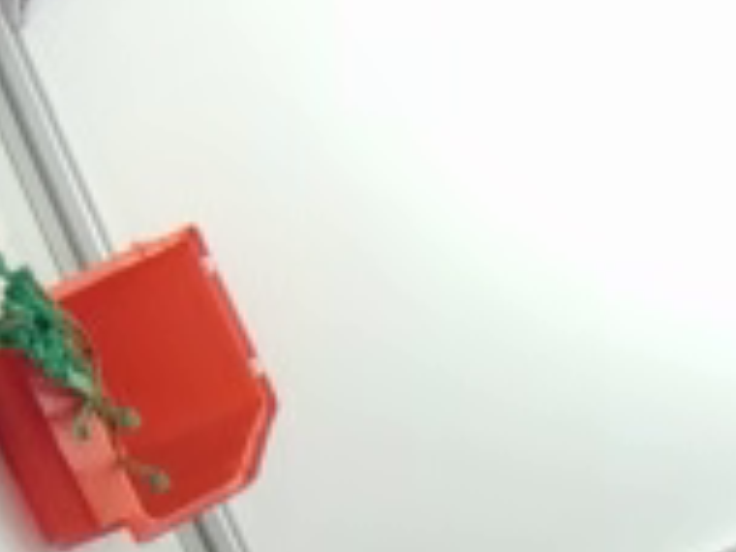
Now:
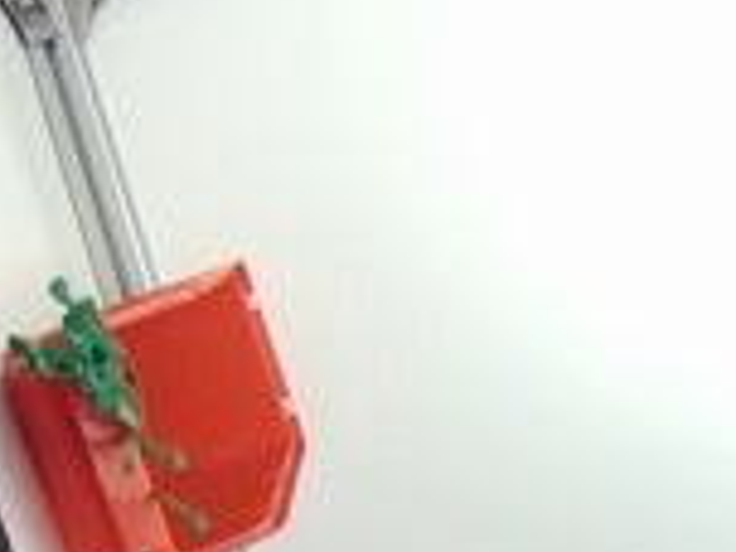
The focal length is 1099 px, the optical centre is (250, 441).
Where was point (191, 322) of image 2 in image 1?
[144, 289]
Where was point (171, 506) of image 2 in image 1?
[136, 470]
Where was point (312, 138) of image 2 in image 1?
[255, 98]
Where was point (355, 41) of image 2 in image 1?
out of view
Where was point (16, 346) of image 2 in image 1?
out of view
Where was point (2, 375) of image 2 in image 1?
out of view
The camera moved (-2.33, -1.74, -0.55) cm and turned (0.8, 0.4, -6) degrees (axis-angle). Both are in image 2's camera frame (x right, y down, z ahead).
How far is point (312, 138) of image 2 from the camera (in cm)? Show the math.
Same point in image 1: (255, 98)
Lens distortion: too large to triangulate
Estimated depth ≈ 86.7 cm
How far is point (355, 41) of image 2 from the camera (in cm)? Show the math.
Same point in image 1: out of view, so can't triangulate
Estimated depth ≈ 84.9 cm
